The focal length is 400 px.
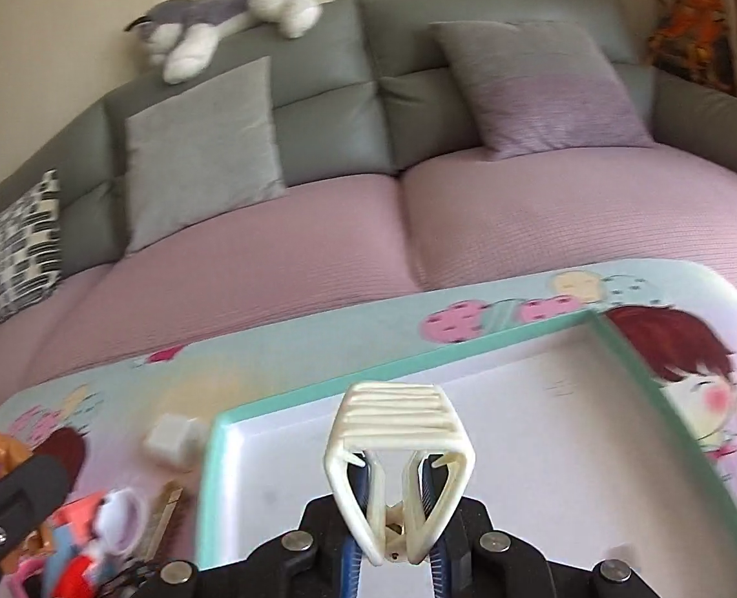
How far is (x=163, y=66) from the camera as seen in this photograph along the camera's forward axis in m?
0.89

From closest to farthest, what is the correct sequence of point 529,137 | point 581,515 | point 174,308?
1. point 581,515
2. point 174,308
3. point 529,137

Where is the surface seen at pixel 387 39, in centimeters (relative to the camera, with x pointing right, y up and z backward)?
(3.8, 67.6, -86.3)

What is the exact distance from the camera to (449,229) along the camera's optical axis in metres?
0.52

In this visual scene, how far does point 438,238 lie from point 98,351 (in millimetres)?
528

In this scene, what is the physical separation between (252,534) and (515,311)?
27.4 cm

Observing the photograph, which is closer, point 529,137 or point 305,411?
point 305,411

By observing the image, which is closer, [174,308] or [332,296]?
[332,296]

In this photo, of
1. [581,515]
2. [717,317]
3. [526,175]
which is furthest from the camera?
[526,175]

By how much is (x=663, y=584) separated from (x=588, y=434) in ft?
0.36

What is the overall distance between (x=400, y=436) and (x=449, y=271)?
1.322 feet

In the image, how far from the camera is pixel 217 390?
340 mm

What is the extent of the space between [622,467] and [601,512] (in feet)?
0.11

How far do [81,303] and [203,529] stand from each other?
2.422 ft

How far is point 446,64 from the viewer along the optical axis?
843 millimetres

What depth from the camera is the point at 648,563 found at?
0.436 ft

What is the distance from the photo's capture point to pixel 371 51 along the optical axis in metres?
0.90

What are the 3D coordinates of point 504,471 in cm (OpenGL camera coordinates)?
(8.1, -10.1, -20.9)

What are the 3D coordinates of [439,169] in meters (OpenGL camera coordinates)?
(0.138, 0.263, -0.763)

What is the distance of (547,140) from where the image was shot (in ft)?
2.27

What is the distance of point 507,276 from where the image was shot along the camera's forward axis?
1.410ft

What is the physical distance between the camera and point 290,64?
0.87 metres

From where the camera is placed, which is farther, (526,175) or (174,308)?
(526,175)
